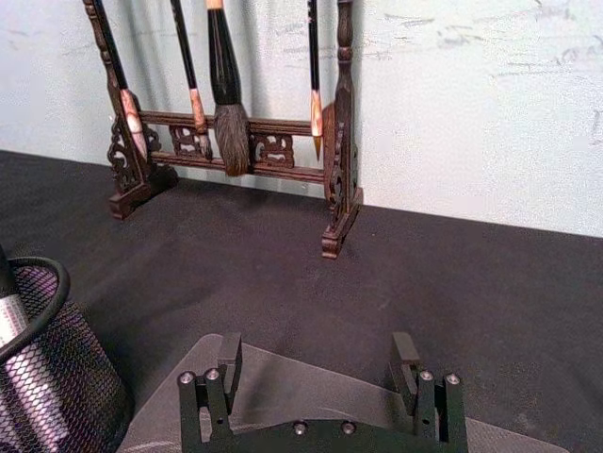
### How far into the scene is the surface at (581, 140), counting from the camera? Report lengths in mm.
Approx. 289 millimeters

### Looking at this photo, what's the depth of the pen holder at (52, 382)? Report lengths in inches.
Approx. 6.6 inches

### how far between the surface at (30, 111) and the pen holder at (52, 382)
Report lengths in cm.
Approx. 57.1 centimeters

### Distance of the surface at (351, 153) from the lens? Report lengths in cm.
Approx. 33.1 centimeters

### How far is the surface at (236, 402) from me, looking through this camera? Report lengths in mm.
Approx. 221 millimeters

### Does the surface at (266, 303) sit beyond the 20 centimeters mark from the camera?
Yep

